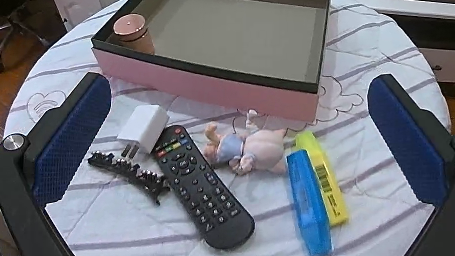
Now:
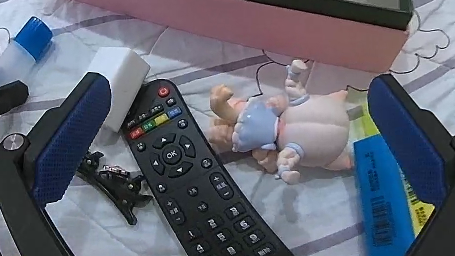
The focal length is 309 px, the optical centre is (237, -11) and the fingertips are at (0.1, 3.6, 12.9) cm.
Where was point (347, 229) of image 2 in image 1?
[284, 206]
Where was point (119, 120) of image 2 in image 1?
[151, 146]
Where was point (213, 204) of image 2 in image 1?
[206, 188]
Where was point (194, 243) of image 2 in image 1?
[195, 209]
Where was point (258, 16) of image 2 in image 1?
[235, 89]
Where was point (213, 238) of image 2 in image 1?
[205, 206]
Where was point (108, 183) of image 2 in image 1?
[143, 182]
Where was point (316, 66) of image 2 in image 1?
[270, 117]
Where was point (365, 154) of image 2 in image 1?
[292, 161]
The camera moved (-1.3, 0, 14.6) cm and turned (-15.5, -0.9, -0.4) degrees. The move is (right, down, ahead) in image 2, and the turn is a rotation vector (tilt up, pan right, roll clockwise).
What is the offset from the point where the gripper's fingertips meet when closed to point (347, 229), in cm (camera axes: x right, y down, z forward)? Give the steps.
Match in image 1: (284, 206)
Lens distortion: large, but it mostly cancels out here
Without the rotation = (284, 206) rotated by (15.5, 0.9, 0.4) degrees = (281, 100)
Disparity in y = 100 - 229 = -129 px
Pixels from centre = 100 - (-11) = 111 px
Depth = (focal length · move down - pixels from centre · move ahead) / disparity = (309 · 0 - 111 · 14.6) / (-129) = (0 - 1620.6) / (-129) = -1620.6 / (-129) = 12.6 cm
Right of the camera ≈ 6.2 cm
Down from the camera ≈ 13.4 cm
From the fingertips = (right, down, depth) - fingertips = (6.2, 13.4, 12.6) - (0.1, 3.6, 12.9) = (6.1, 9.8, -0.3) cm
If I closed now, would that point be between the fingertips? no
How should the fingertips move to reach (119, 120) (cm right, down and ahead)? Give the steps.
Match in image 1: (151, 146)
Lens distortion: too large to triangulate
Depth by eye ≈ 16.0 cm
Right of the camera ≈ -6.9 cm
Down from the camera ≈ 7.6 cm
From the fingertips = (right, down, depth) - fingertips = (-6.9, 7.6, 16.0) - (0.1, 3.6, 12.9) = (-7.0, 4.0, 3.1) cm
If I closed now, would that point be between the fingertips? no
